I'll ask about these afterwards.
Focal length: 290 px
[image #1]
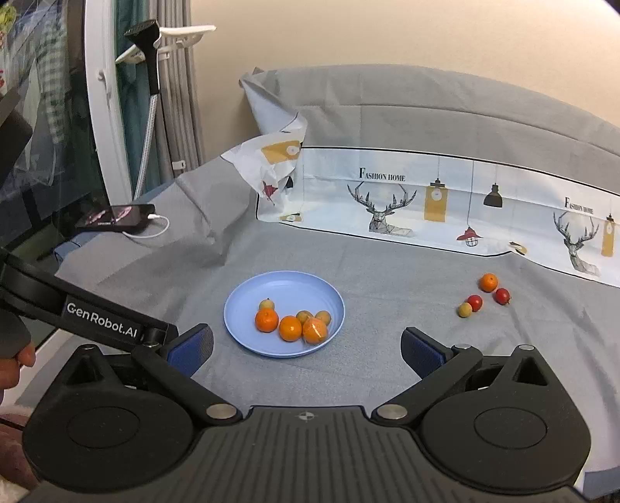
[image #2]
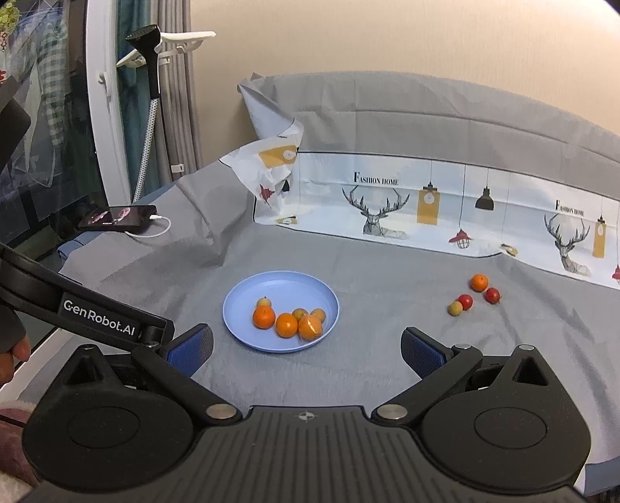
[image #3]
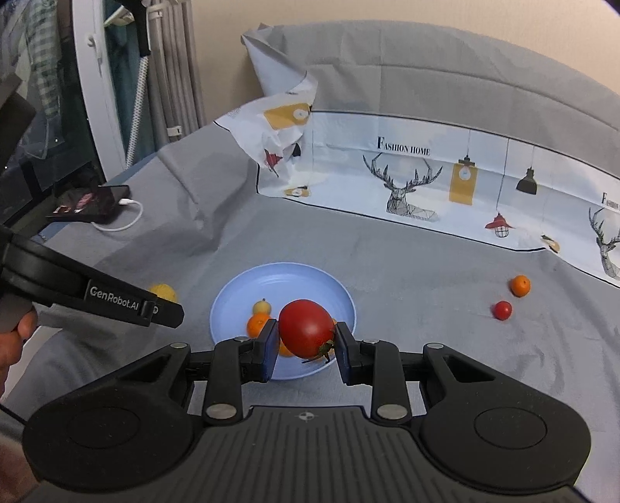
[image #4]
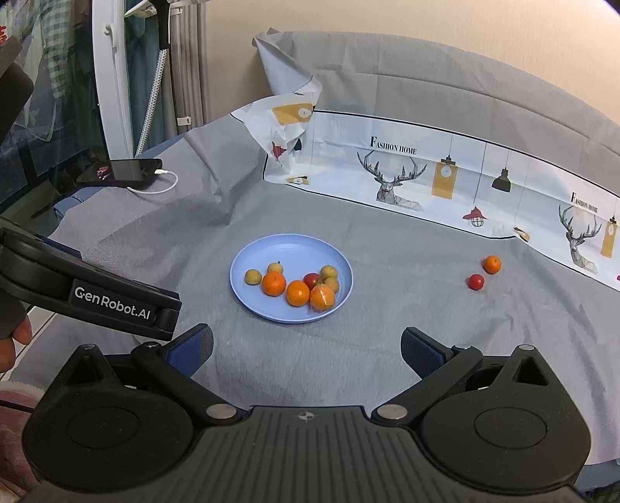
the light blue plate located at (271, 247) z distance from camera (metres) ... 0.519
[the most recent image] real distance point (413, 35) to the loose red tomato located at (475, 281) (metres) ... 0.720
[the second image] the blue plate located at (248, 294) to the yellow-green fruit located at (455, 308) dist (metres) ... 0.383
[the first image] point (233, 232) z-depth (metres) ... 0.627
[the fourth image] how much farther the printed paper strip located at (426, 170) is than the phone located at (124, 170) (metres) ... 0.312
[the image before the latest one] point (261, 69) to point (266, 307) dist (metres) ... 0.605
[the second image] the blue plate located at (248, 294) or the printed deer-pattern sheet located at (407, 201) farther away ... printed deer-pattern sheet
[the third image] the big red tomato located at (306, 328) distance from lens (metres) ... 0.129
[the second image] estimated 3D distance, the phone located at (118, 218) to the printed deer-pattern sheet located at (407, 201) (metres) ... 0.706
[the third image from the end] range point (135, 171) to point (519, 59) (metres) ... 1.422
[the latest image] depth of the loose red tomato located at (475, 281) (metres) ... 0.473
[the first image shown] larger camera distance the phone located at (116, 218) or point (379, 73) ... point (379, 73)
